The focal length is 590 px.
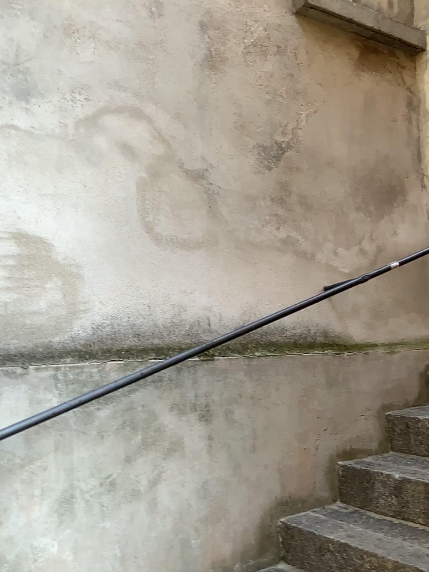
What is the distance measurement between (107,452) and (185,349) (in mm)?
438

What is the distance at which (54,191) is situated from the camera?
2020mm

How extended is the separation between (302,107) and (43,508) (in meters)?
1.97

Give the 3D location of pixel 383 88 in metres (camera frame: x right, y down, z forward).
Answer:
(0.85, -1.00, 3.00)

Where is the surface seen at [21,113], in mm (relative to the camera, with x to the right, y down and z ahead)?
(-638, -571, 2010)

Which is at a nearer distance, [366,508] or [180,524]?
[180,524]

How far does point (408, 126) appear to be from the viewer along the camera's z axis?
3053 mm

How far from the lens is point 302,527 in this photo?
206cm

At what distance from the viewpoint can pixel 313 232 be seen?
259 cm

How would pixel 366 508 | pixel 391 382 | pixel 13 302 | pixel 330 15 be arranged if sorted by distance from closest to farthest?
1. pixel 13 302
2. pixel 366 508
3. pixel 391 382
4. pixel 330 15

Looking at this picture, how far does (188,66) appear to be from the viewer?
241 centimetres

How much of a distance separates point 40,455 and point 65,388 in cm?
21

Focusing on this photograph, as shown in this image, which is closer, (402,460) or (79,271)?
(79,271)

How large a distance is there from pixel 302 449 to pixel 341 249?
0.91m

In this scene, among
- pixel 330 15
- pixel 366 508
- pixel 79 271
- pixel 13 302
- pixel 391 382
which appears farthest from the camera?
pixel 330 15

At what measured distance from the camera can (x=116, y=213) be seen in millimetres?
2126

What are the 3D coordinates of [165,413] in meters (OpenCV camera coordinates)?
(-0.16, 0.43, 2.01)

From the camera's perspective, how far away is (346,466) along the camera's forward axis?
227 cm

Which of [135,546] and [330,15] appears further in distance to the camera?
[330,15]

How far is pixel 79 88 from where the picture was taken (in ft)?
7.02

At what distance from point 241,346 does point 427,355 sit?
3.46 feet

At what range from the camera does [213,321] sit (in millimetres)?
2223

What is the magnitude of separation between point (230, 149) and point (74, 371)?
1.14 m
